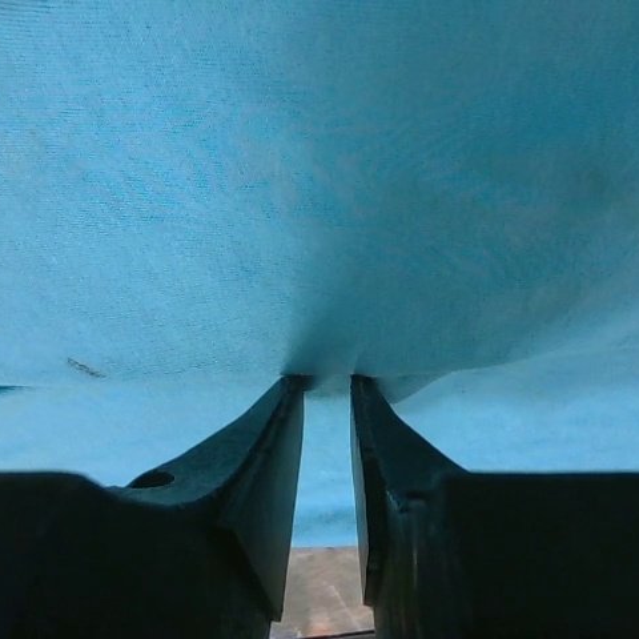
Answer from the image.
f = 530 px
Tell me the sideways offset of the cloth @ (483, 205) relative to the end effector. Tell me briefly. The lateral move that lines the hand up with the cloth @ (483, 205) is 0.033 m right.
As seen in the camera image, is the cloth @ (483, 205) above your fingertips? Yes.
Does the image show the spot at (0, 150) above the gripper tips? Yes.
